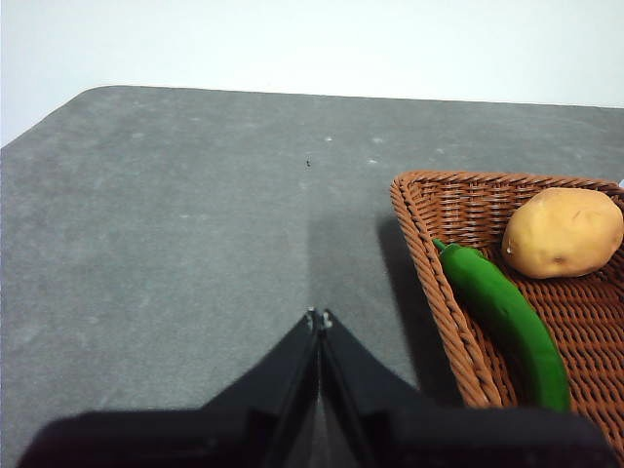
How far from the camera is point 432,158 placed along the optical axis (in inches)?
21.29

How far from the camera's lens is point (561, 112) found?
0.729 m

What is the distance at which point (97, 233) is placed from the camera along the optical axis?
36.4 cm

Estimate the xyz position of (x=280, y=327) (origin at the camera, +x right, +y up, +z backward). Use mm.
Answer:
(-26, -61, -290)

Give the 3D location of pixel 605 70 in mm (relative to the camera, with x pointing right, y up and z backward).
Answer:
(476, 273, -737)

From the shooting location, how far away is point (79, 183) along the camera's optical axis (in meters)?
0.431

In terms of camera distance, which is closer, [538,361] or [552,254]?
[538,361]

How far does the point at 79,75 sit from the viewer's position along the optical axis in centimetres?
69.3

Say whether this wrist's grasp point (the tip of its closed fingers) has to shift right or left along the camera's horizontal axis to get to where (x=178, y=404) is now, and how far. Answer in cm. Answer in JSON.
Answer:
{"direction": "left", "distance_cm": 7.5}

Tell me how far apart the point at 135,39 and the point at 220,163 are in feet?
1.069

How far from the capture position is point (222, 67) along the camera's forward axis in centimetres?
70.0

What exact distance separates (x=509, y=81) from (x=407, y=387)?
2.531 ft

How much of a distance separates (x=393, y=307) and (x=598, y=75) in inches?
26.60

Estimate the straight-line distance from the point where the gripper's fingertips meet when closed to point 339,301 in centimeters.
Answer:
18.3

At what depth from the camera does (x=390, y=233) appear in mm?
392

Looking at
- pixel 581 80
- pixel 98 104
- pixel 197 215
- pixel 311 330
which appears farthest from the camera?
pixel 581 80

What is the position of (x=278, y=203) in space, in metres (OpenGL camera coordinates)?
(-0.040, 0.030, -0.425)

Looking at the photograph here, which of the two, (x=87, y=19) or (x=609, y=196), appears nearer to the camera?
(x=609, y=196)

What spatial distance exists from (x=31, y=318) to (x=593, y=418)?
0.332 m

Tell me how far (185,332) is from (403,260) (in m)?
0.176

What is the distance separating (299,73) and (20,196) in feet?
1.474

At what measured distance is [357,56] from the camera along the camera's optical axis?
70.2 centimetres

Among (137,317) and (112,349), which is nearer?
(112,349)

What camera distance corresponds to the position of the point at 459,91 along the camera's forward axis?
29.23 inches

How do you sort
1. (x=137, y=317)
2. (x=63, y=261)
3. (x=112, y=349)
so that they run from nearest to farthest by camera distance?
(x=112, y=349) < (x=137, y=317) < (x=63, y=261)

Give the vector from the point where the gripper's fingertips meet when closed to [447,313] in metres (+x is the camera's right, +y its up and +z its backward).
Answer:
(0.065, -0.013, -0.093)

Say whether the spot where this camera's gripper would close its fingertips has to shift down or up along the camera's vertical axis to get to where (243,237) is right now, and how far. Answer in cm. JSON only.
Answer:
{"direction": "up", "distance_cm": 2.4}
